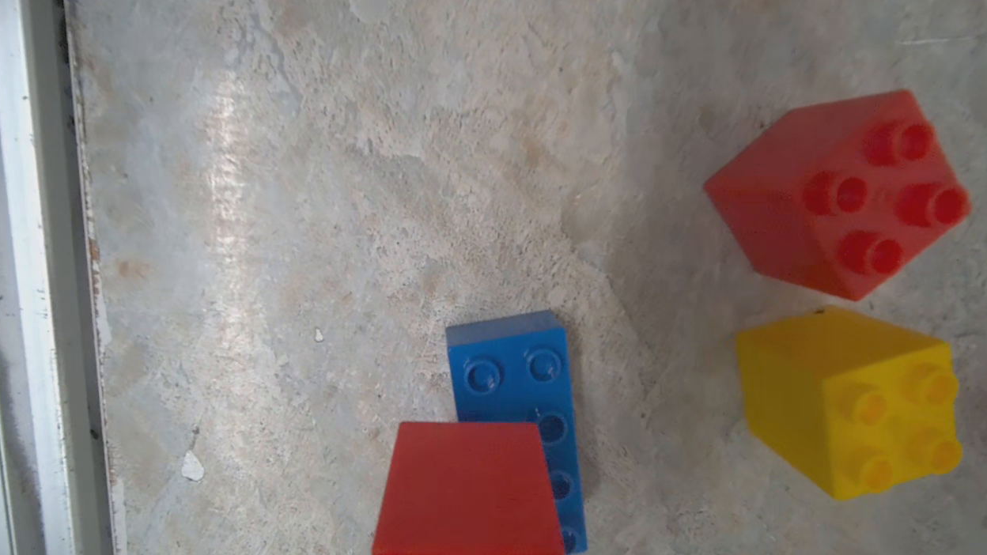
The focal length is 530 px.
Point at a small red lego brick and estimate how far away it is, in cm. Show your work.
Location: (838, 197)
Endpoints: (790, 112), (892, 274)
Size in the image = √((892 - 790)² + (274 - 112)²) = 191 px
True size ≈ 4.8 cm
Distance from the camera = focal length · true size / size in the image = 530 · 4.8 / 191 = 13.3 cm
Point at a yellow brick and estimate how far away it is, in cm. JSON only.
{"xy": [848, 385], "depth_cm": 12.9}
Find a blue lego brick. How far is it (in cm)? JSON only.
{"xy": [512, 375], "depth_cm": 14.2}
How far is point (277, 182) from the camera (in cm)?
14.9
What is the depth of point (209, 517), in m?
0.167
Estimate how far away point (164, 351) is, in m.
0.156
